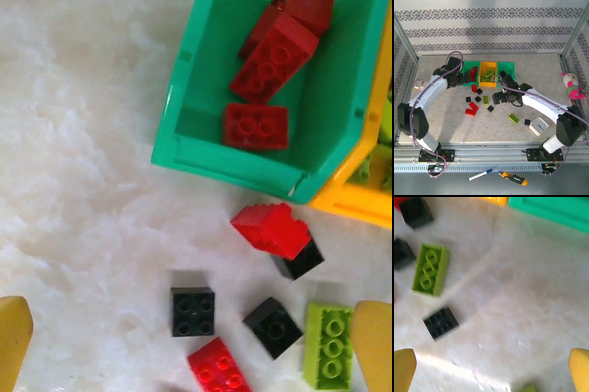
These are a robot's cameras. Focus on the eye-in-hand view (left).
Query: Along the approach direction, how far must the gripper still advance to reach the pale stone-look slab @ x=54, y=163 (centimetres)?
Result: 16.0 cm.
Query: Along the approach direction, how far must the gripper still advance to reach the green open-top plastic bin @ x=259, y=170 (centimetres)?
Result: 14.3 cm.
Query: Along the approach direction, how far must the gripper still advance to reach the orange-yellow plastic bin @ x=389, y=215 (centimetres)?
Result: 14.6 cm.
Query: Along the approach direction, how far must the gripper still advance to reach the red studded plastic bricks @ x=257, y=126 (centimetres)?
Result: 17.5 cm.
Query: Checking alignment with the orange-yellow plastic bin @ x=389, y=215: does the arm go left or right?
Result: Right.
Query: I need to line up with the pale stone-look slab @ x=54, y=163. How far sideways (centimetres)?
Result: 10.3 cm to the left.
